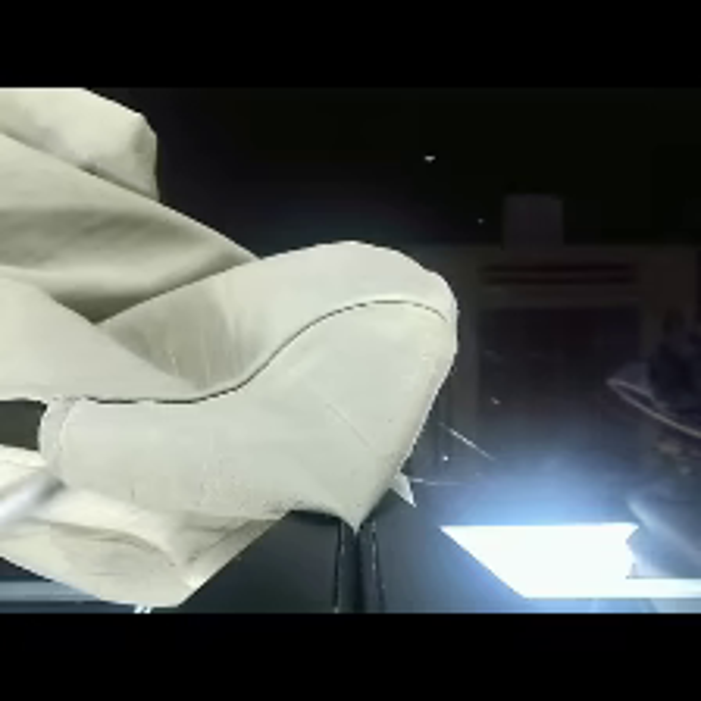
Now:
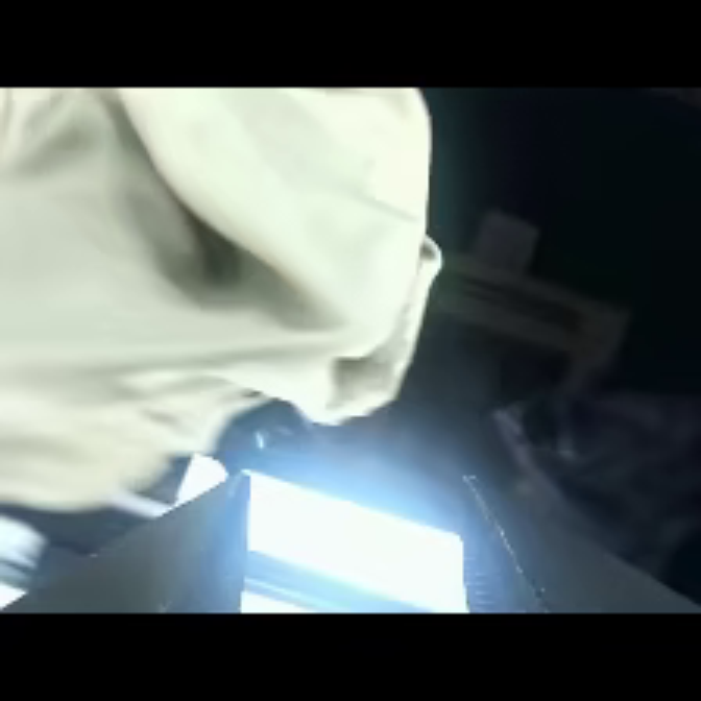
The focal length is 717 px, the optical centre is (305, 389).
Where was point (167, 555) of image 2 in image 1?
on the gripper
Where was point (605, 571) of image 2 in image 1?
on the gripper
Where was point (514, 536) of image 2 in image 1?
on the gripper
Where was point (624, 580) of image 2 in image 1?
on the gripper
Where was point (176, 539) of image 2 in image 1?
on the gripper
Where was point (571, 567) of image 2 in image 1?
on the gripper
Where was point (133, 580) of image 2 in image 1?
on the gripper
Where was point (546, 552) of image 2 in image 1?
on the gripper
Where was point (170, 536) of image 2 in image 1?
on the gripper
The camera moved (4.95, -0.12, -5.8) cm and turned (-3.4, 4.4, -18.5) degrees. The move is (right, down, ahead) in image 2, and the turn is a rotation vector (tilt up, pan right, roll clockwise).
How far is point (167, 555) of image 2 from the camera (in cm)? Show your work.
Match in image 1: it moves with the camera, so can't triangulate
Depth by eye ~ 12.5 cm
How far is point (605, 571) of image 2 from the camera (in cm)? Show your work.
Match in image 1: it moves with the camera, so can't triangulate
Depth by eye ~ 11.8 cm
